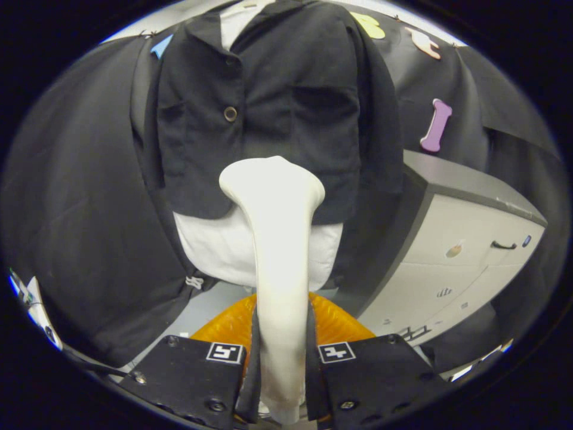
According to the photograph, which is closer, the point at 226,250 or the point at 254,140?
the point at 254,140

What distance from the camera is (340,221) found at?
0.300 m

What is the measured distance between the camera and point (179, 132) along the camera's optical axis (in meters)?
0.267

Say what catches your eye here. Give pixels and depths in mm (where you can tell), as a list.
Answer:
- garment steamer (278,251): 126 mm
- black jacket (268,108): 239 mm
- white garment (215,248): 348 mm
- white cabinet (471,251)

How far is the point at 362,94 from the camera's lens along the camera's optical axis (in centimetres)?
24.4

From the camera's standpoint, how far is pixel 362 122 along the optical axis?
26.8cm

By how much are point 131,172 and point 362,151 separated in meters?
0.925

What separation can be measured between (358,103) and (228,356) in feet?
1.130

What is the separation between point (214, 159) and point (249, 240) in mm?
167

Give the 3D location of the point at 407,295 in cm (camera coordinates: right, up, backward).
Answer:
(28.7, -21.9, -34.9)

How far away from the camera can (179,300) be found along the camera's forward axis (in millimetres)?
1112

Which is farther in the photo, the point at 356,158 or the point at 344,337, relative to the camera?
the point at 356,158

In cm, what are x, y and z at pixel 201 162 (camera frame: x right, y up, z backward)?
(-13.9, 9.9, -28.4)

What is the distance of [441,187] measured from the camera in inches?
8.13

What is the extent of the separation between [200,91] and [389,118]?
31.8 centimetres

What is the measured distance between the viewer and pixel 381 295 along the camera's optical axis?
35.9 cm

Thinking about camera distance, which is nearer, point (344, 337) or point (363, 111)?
point (344, 337)

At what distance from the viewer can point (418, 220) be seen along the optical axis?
0.246 meters
